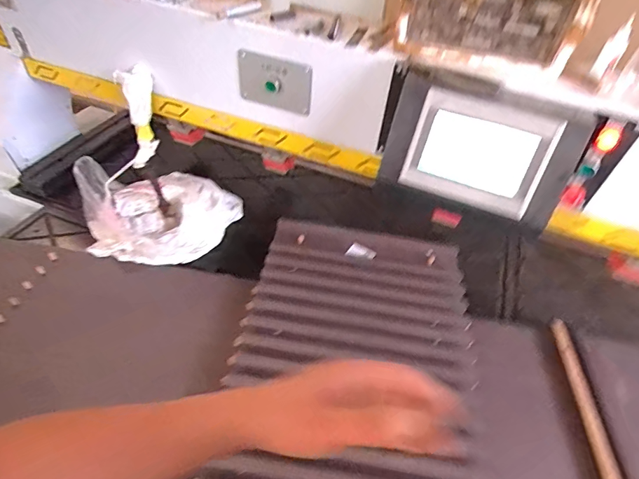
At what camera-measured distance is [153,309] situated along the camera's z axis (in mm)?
763

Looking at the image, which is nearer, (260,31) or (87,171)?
(260,31)

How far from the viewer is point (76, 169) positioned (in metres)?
0.917

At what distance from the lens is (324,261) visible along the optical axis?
878 mm

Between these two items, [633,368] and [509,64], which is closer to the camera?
[509,64]

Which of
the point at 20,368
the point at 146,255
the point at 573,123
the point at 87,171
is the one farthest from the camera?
the point at 87,171

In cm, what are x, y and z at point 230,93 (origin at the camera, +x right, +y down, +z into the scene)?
(-24.7, -40.8, 110.6)

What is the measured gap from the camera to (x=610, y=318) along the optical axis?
87.9 centimetres

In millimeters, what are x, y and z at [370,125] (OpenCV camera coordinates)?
(98, -216, 752)

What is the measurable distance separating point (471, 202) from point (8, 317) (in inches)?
34.23

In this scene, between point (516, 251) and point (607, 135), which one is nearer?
point (607, 135)

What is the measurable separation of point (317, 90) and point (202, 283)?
0.443 m

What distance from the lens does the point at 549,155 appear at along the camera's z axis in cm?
58.7

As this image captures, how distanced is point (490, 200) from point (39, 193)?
42.59 inches

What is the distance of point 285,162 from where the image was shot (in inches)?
39.58

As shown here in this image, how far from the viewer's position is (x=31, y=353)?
0.713 m

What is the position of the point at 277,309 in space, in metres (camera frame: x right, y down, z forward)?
(-0.083, 0.136, 0.772)

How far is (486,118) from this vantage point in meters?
0.608

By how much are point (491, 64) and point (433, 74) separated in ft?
0.364

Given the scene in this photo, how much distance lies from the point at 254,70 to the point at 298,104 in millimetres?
101

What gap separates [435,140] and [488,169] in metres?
0.095

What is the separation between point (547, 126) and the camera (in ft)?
1.922

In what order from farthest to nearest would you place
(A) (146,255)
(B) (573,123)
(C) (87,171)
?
(C) (87,171) > (A) (146,255) > (B) (573,123)
